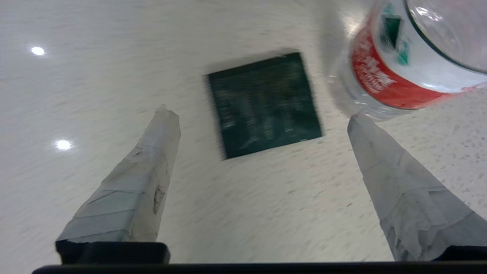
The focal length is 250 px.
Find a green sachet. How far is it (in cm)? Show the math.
Pixel: (264, 104)
Edges: (216, 116), (312, 93)
Span in pixels = sqrt((312 - 216)^2 + (116 - 93)^2) = 99 px
Actual span: about 8.2 cm
Distance = focal length * actual span / span in pixels = 250 * 8.2 / 99 = 20.7 cm
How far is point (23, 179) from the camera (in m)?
0.222
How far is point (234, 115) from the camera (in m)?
0.208
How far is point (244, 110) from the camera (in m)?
0.207
